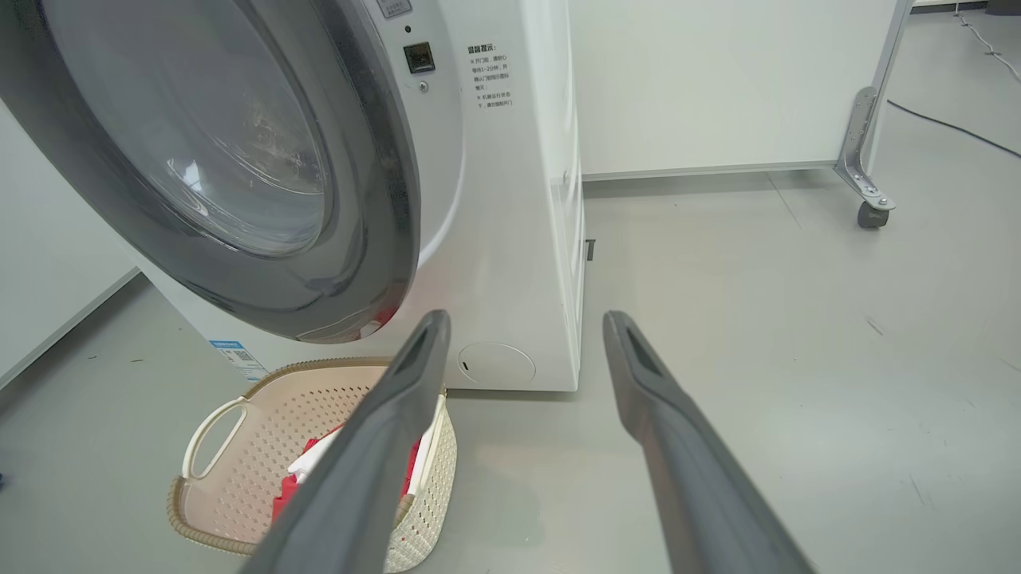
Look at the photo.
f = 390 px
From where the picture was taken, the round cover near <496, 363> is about 53.9cm away.
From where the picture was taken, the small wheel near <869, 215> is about 73.9cm away.
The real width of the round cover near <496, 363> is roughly 10.8cm.
